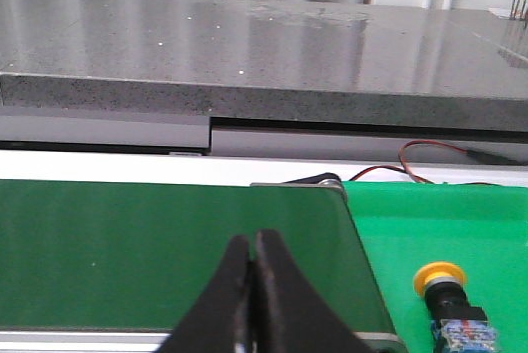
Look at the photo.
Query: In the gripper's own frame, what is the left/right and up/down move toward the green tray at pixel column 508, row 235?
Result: Right by 24 cm and down by 18 cm.
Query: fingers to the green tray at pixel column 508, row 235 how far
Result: 44 cm.
